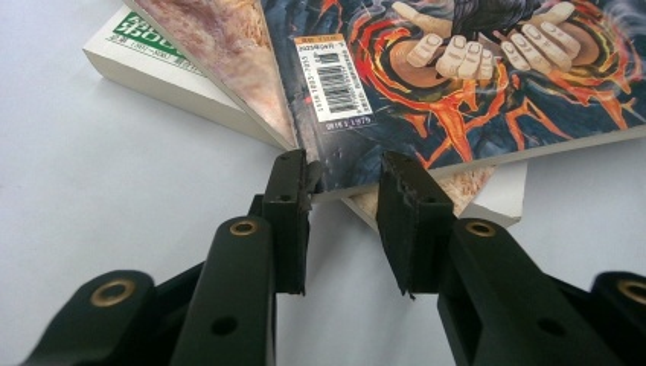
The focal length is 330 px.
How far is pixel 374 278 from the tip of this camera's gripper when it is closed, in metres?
0.04

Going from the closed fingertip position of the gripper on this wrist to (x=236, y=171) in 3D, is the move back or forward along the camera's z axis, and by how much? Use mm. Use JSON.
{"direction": "forward", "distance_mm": 27}

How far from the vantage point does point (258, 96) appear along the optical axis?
0.13 meters

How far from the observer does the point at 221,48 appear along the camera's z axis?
0.13 m

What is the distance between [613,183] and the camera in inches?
6.08

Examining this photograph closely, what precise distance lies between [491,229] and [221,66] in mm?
112

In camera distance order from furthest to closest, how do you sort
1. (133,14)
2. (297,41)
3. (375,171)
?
(133,14) > (297,41) > (375,171)

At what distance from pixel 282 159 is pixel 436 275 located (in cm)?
5.1

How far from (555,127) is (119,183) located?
165mm

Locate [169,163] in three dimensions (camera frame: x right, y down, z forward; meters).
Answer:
(-0.064, -0.008, 0.137)

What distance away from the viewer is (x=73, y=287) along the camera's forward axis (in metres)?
0.12

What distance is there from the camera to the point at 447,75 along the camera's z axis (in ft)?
0.40

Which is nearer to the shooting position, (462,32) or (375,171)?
(375,171)

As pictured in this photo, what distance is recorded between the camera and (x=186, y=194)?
0.13 m

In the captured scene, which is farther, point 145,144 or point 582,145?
point 145,144

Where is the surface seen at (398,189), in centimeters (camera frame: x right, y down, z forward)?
(1.9, 0.2, 8.5)

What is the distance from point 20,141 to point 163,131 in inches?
2.23

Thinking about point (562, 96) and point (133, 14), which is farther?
point (133, 14)

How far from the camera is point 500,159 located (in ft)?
0.36

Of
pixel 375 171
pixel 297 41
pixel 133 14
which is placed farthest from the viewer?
pixel 133 14

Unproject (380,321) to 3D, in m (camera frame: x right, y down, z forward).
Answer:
(0.021, 0.051, 0.121)

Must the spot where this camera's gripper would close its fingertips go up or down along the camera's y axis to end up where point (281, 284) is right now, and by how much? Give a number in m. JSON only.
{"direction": "down", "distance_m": 0.023}

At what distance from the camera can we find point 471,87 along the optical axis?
0.391ft

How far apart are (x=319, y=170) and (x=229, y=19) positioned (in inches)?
3.36

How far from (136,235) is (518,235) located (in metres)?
0.15

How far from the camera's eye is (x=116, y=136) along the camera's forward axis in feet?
0.46

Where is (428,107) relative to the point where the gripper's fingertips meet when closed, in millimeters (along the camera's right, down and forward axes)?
(27, -28, 2)
